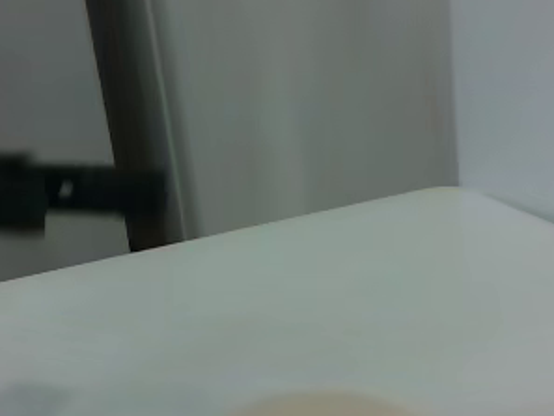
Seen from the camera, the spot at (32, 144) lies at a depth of 185.5 cm.
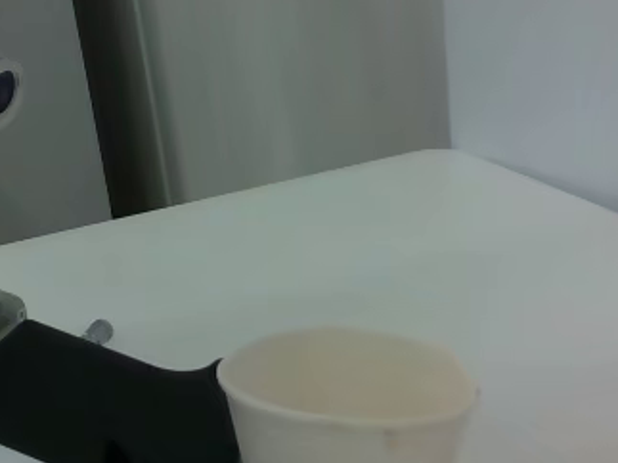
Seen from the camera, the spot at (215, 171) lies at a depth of 175.9 cm.
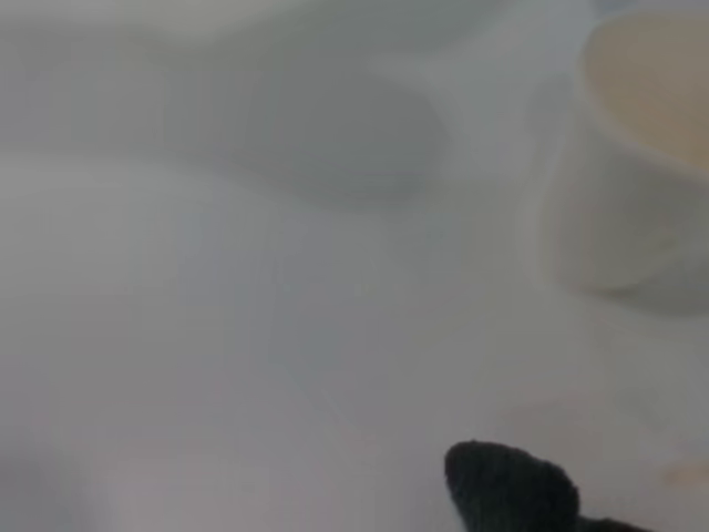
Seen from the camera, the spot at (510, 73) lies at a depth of 32.0 cm.
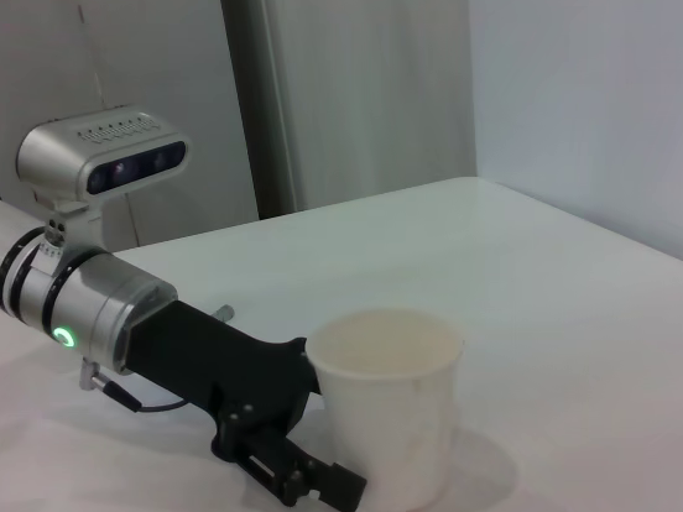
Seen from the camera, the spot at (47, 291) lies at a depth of 37.6 cm.
